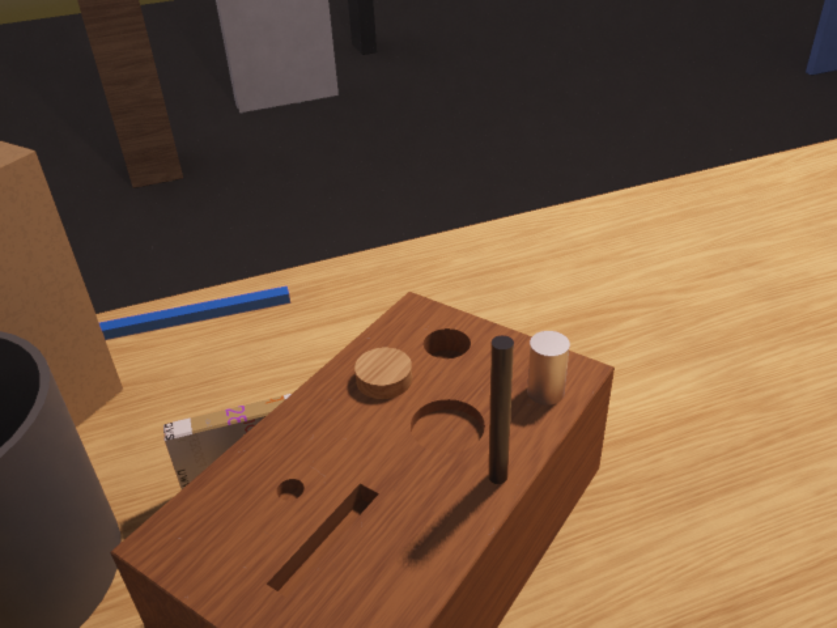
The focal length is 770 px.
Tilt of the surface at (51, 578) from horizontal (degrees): 90 degrees
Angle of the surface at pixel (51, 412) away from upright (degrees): 0 degrees
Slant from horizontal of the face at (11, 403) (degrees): 90 degrees
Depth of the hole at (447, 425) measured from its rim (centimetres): 0.5 cm
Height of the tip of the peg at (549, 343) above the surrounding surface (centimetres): 2.3 cm
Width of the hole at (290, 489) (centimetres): 0.9 cm
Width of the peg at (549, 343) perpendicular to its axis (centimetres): 1.4 cm
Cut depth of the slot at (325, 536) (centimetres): 0.8 cm
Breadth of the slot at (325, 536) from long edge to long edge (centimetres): 0.8 cm
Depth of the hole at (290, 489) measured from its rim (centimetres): 0.5 cm
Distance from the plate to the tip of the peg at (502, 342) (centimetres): 5.7 cm
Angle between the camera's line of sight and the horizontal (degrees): 37 degrees
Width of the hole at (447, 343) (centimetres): 1.9 cm
